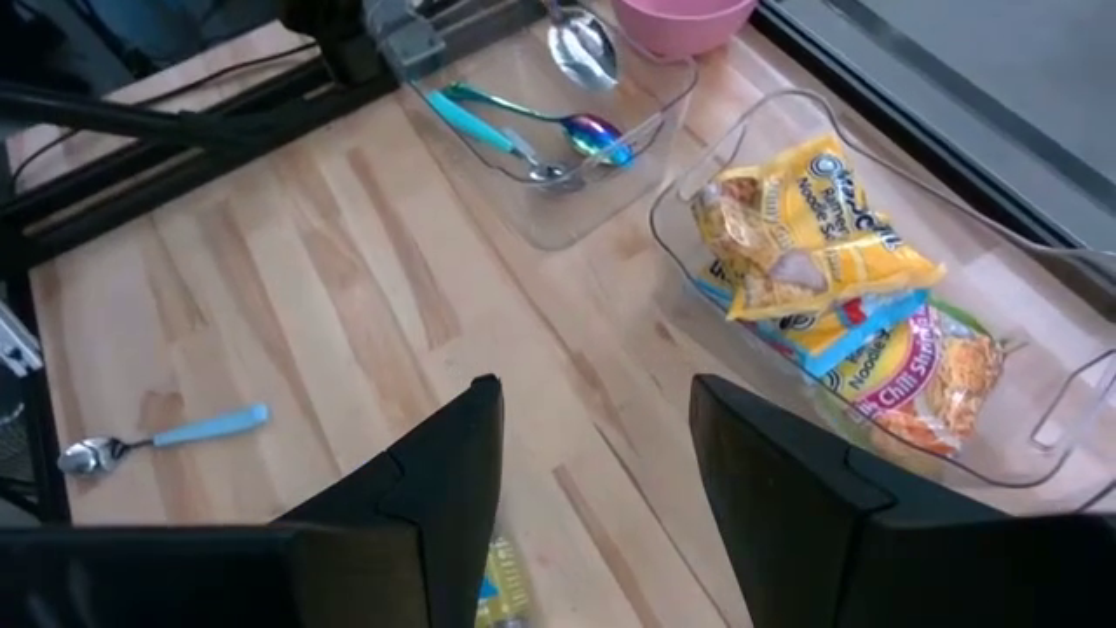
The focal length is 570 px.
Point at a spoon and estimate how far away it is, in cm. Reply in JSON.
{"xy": [91, 456], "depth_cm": 41.5}
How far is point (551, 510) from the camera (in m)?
0.387
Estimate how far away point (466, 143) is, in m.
0.536
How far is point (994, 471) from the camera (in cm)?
37.3
